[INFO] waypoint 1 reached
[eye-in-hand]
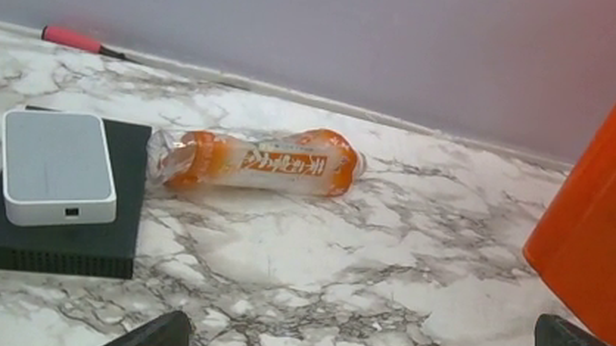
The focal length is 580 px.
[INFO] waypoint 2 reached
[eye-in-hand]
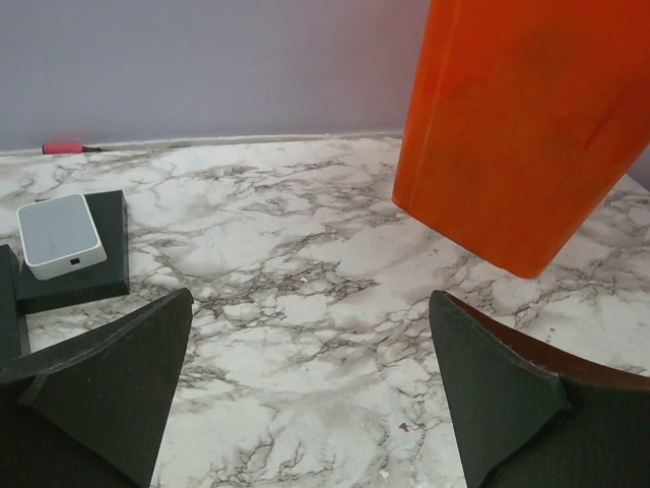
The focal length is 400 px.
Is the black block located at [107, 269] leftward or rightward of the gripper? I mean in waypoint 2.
Left.

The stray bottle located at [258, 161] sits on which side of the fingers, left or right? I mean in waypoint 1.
Left.

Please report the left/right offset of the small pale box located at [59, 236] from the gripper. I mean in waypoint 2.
11.1 in left.

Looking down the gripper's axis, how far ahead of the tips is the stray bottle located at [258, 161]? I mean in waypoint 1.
Roughly 11.5 in.

